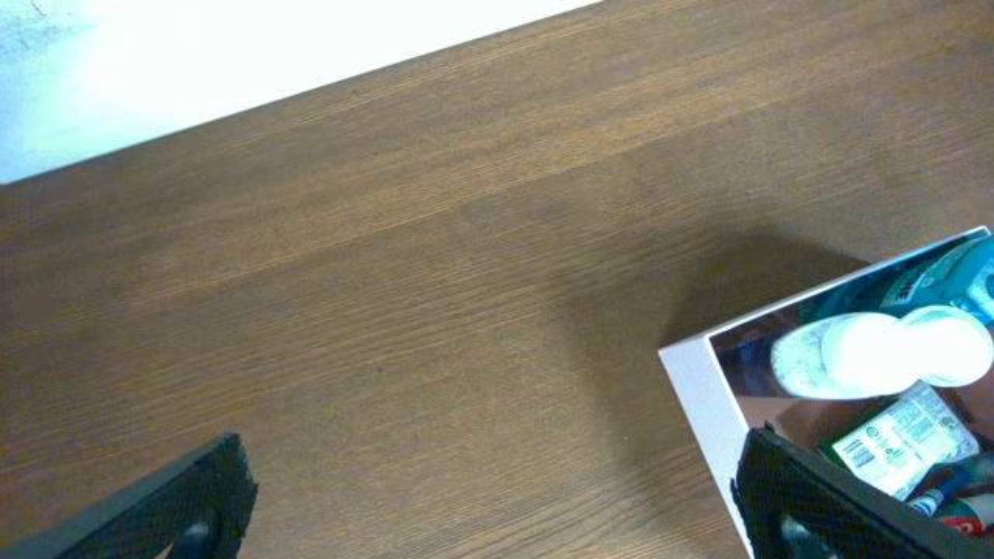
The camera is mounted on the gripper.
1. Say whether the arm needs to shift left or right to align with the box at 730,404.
right
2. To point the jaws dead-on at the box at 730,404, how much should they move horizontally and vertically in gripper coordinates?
13.4 centimetres to the right / 11.9 centimetres down
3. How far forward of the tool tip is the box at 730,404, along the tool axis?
15.8 centimetres
